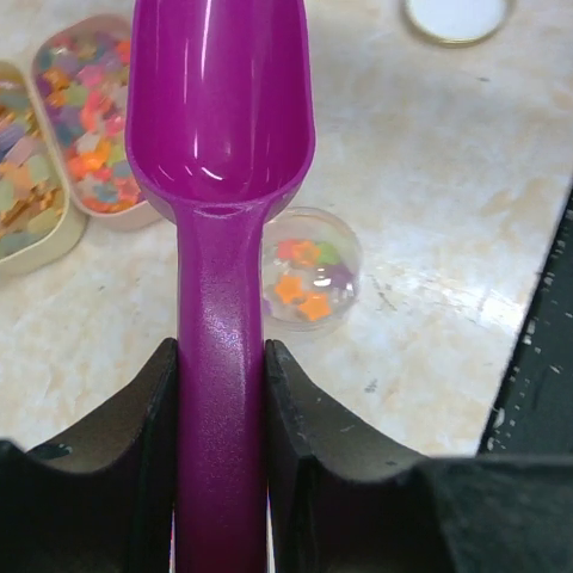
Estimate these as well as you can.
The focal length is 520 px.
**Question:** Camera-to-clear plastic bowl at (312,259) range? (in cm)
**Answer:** Approx. 39.7 centimetres.

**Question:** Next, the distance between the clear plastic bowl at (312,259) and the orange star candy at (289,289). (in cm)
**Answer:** Approx. 3.0 centimetres.

